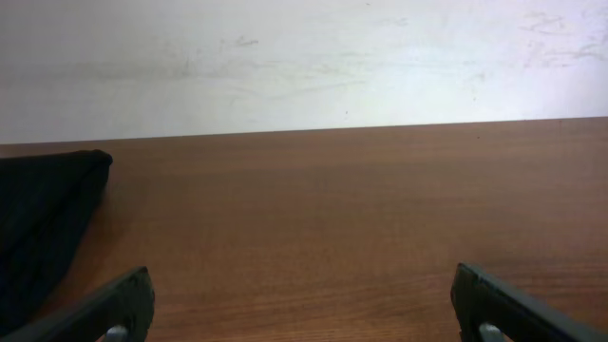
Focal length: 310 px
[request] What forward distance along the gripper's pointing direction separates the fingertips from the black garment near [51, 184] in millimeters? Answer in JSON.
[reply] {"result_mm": 216}
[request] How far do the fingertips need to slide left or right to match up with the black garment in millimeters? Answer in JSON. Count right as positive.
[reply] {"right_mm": -270}
